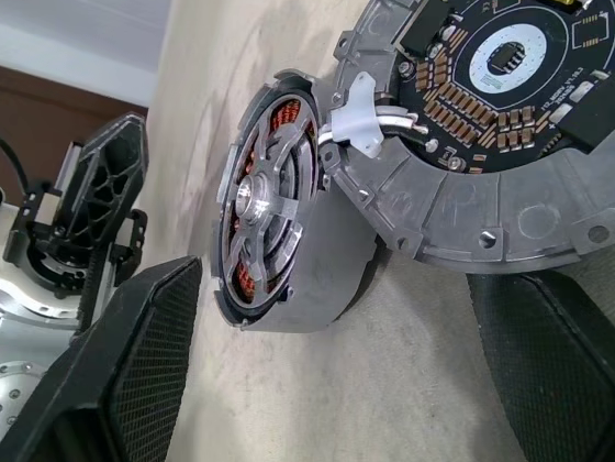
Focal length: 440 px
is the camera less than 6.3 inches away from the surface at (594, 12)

yes

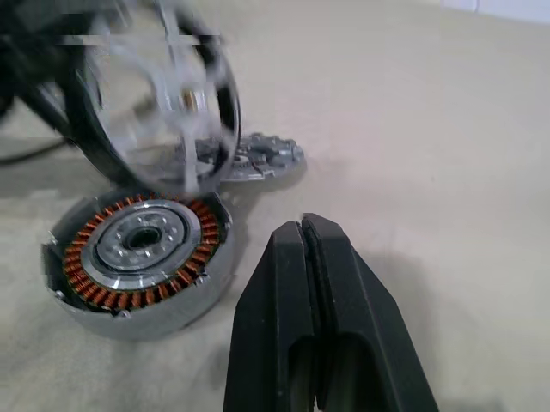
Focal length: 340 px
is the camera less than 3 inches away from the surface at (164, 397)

no

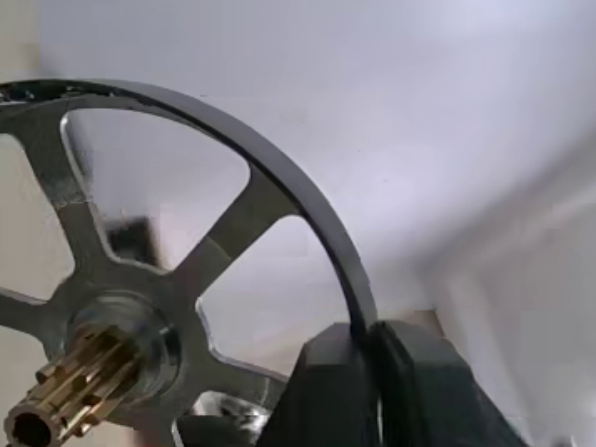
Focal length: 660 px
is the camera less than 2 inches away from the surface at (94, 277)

no

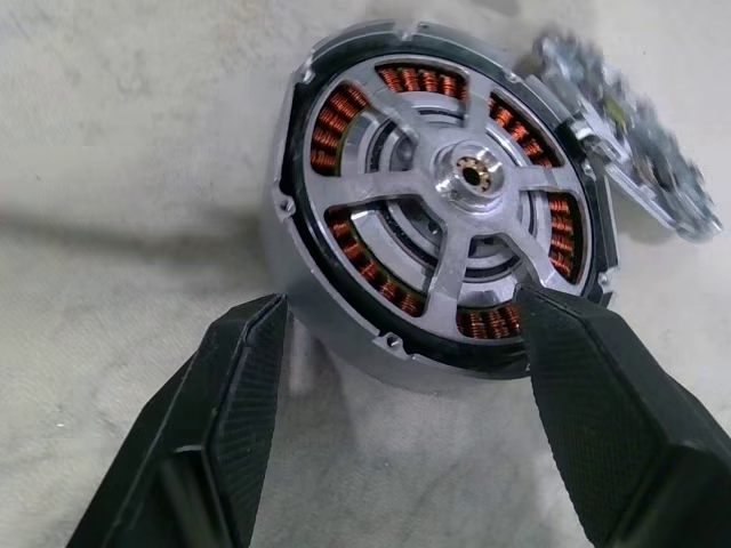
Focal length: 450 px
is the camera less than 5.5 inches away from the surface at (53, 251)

yes

